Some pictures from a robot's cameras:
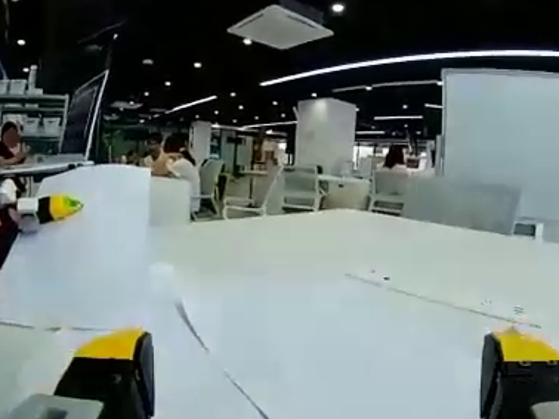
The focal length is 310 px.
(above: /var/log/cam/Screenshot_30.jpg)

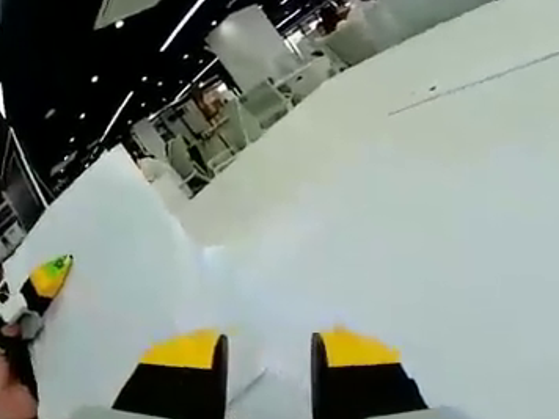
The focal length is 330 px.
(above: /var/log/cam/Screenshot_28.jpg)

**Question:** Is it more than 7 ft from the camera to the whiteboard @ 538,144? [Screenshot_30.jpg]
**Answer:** no

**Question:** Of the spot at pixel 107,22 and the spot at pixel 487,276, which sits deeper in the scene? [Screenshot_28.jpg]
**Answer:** the spot at pixel 107,22

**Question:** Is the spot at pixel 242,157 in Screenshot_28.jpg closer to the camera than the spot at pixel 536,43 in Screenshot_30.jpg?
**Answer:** yes

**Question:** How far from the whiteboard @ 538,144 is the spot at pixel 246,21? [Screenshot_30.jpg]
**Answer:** approx. 10.2 ft

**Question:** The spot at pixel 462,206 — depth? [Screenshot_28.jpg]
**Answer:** approx. 0.6 ft

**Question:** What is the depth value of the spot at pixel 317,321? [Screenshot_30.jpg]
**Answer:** approx. 1.0 ft

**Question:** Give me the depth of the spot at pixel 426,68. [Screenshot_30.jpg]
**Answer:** approx. 13.4 ft

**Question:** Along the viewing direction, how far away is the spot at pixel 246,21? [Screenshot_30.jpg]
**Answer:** approx. 9.7 ft

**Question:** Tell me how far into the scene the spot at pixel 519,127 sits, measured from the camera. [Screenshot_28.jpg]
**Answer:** approx. 0.6 ft

